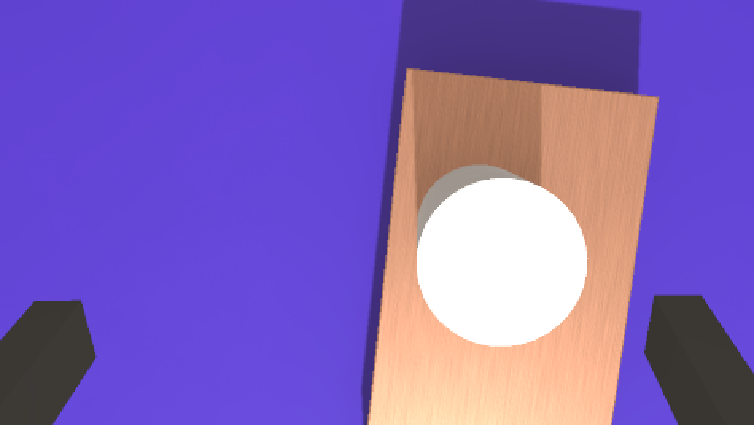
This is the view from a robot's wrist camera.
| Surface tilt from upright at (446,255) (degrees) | 90 |
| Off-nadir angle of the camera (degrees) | 8 |
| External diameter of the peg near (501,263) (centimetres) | 4 |
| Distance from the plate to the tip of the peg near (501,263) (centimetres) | 6 |
